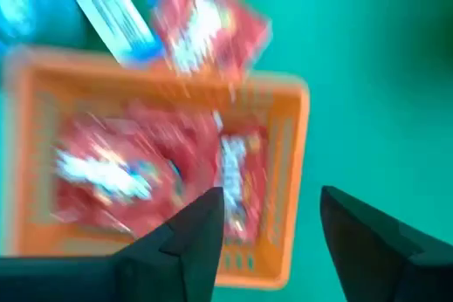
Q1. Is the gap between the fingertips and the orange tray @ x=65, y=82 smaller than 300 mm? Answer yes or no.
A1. yes

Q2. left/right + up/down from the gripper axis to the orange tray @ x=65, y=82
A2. left by 108 mm, up by 40 mm

